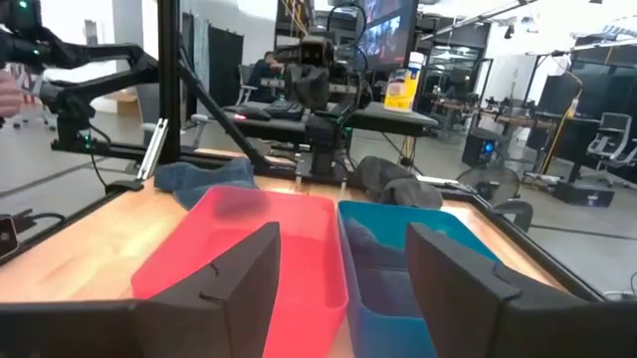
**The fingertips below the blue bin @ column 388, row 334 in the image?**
no

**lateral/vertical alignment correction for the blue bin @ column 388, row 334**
right 5.0 centimeters, down 16.0 centimeters

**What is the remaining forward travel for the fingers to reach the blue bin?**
11.1 centimeters

